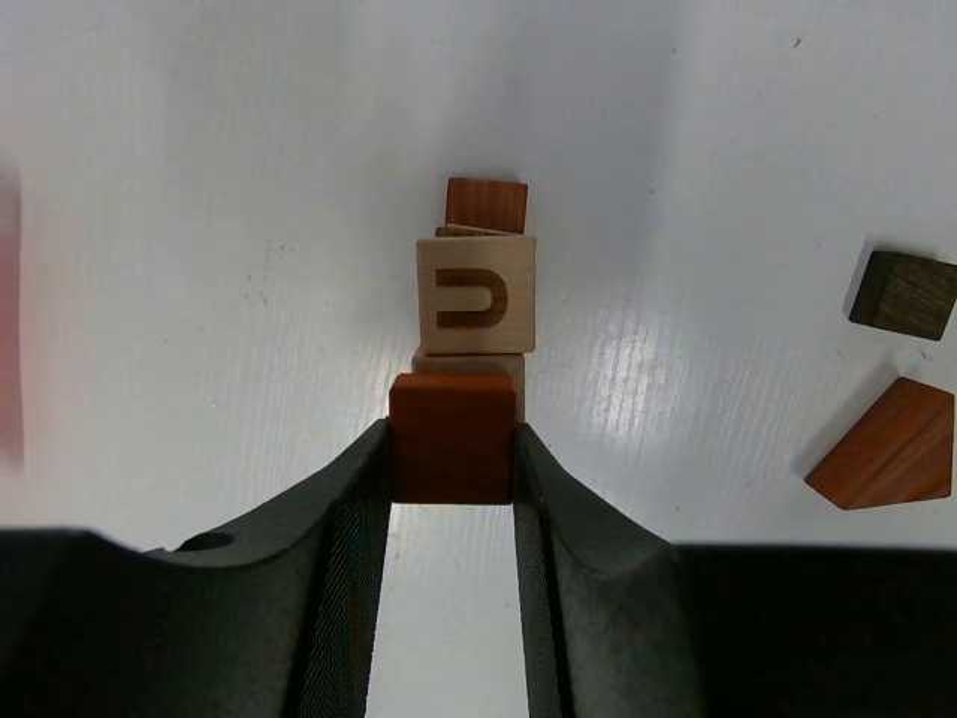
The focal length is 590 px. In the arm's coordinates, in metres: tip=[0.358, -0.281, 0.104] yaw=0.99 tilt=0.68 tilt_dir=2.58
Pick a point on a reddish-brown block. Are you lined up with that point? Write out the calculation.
Reddish-brown block: at (450, 419)
Spot straight below the gripper: (453, 432)
Gap right in the picture ~ 0.000 m
Gap up in the picture ~ 0.006 m
Picture right, in the arm's axes = (cos(yaw), sin(yaw)) = (cos(0.99), sin(0.99)) = (0.549, 0.836)
Picture up, in the arm's axes = (-sin(yaw), cos(yaw)) = (-0.836, 0.549)
Move = gap right * picture right + gap up * picture up = 0.000 * (0.549, 0.836) + 0.006 * (-0.836, 0.549) = (-0.005, 0.003) m
Target = tip + move = (0.358, -0.281) + (-0.005, 0.003) = (0.353, -0.278) m
Distance to move = sqrt((-0.005)**2 + 0.003**2) = 0.006 m
Lined up (within 0.02 m)? 0.006 < 0.02, so yes
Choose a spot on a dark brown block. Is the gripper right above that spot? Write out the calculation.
Dark brown block: at (891, 459)
Spot straight below the gripper: (453, 432)
Gap right in the picture ~ 0.164 m
Gap up in the picture ~ -0.033 m
Picture right, in the arm's axes = (cos(yaw), sin(yaw)) = (cos(0.99), sin(0.99)) = (0.549, 0.836)
Picture up, in the arm's axes = (-sin(yaw), cos(yaw)) = (-0.836, 0.549)
Move = gap right * picture right + gap up * picture up = 0.164 * (0.549, 0.836) + (-0.033) * (-0.836, 0.549) = (0.118, 0.119) m
Target = tip + move = (0.358, -0.281) + (0.118, 0.119) = (0.476, -0.162) m
Distance to move = sqrt(0.118**2 + 0.119**2) = 0.168 m
Lined up (within 0.02 m)? 0.168 >= 0.02, so no
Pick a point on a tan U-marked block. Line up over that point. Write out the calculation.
Tan U-marked block: at (476, 280)
Spot straight below the gripper: (453, 432)
Gap right in the picture ~ 0.005 m
Gap up in the picture ~ 0.038 m
Picture right, in the arm's axes = (cos(yaw), sin(yaw)) = (cos(0.99), sin(0.99)) = (0.549, 0.836)
Picture up, in the arm's axes = (-sin(yaw), cos(yaw)) = (-0.836, 0.549)
Move = gap right * picture right + gap up * picture up = 0.005 * (0.549, 0.836) + 0.038 * (-0.836, 0.549) = (-0.029, 0.025) m
Target = tip + move = (0.358, -0.281) + (-0.029, 0.025) = (0.329, -0.256) m
Distance to move = sqrt((-0.029)**2 + 0.025**2) = 0.038 m
Lined up before the move (within 0.02 m)? 0.038 >= 0.02, so no
